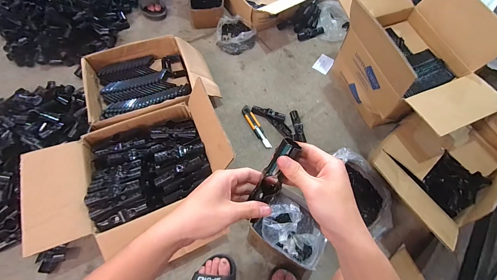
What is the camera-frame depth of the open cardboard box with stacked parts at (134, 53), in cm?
95.3
